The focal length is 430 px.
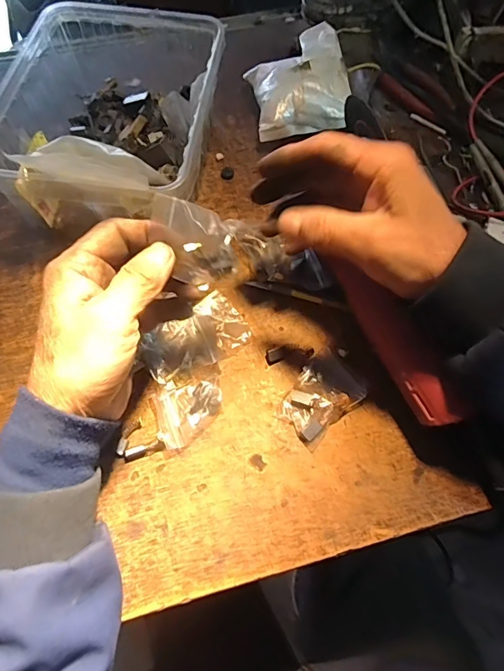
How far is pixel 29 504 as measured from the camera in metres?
0.221

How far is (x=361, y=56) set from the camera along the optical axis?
527 millimetres

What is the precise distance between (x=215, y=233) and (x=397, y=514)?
0.237m

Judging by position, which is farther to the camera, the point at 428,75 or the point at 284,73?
the point at 428,75

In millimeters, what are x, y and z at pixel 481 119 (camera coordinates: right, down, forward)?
(243, -229, 455)

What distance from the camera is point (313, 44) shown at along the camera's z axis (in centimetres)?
44.3

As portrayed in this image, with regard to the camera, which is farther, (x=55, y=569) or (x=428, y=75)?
(x=428, y=75)

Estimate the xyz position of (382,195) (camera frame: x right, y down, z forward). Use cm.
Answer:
(7.6, -8.1, 25.0)

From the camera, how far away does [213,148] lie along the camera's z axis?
45.6cm

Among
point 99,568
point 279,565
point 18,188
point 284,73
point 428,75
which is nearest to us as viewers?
point 99,568

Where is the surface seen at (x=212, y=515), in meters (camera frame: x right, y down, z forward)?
(-0.028, 0.130, 0.310)

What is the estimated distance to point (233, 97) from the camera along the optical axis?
484mm

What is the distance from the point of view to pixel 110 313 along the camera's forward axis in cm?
23.4

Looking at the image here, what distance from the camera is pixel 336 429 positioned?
33.7cm

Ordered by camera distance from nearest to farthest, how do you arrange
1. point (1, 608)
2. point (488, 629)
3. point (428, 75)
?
1. point (1, 608)
2. point (428, 75)
3. point (488, 629)

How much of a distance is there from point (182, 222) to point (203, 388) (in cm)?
13.3

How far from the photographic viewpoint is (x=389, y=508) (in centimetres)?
31.5

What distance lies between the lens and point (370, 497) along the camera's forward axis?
1.042 ft

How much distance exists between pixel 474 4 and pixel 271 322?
1.554 feet

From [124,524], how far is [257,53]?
0.531 metres

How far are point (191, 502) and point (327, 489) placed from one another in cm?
10.1

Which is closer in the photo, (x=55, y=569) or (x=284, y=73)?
(x=55, y=569)

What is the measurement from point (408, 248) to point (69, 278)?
0.628 ft
